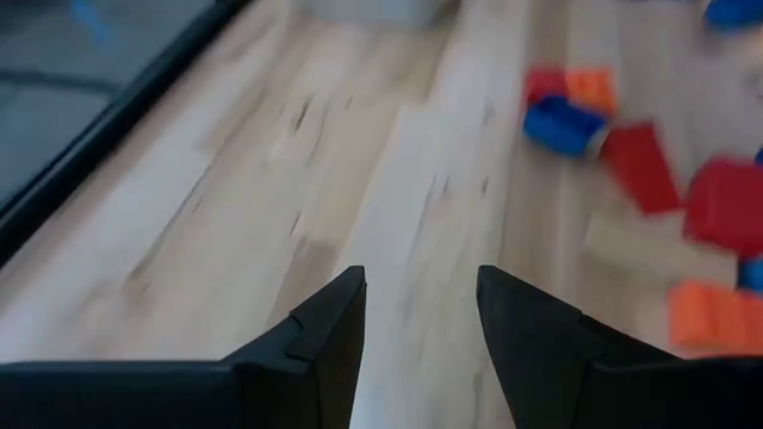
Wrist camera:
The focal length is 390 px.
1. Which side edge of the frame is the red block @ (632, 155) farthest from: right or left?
Left
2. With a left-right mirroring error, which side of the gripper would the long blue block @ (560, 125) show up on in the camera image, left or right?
Left
